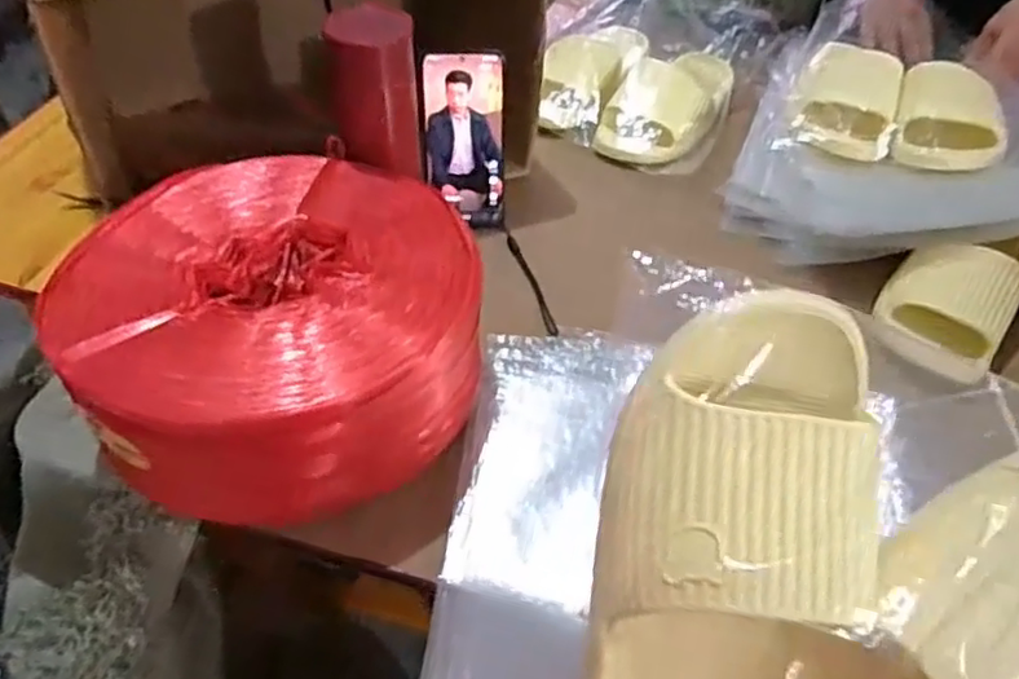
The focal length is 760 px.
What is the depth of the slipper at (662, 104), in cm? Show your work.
Edges: (602, 111), (725, 111)
Physical size parallel to the image plane ≈ 14.6 cm
Size in pixels = 725 − 602 = 123 px
Depth = focal length × physical size / size in pixels = 760 × 14.6 / 123 = 90.2 cm
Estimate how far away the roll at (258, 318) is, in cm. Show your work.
Edges: (35, 335), (480, 335)
Physical size parallel to the image plane ≈ 34.0 cm
Size in pixels = 480 − 35 = 445 px
Depth = focal length × physical size / size in pixels = 760 × 34.0 / 445 = 58.1 cm
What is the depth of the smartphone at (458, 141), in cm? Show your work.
Edges: (466, 54), (470, 225)
Physical size parallel to the image plane ≈ 16.2 cm
Size in pixels = √((470 − 466)² + (225 − 54)²) = 171 px
Depth = focal length × physical size / size in pixels = 760 × 16.2 / 171 = 72.0 cm
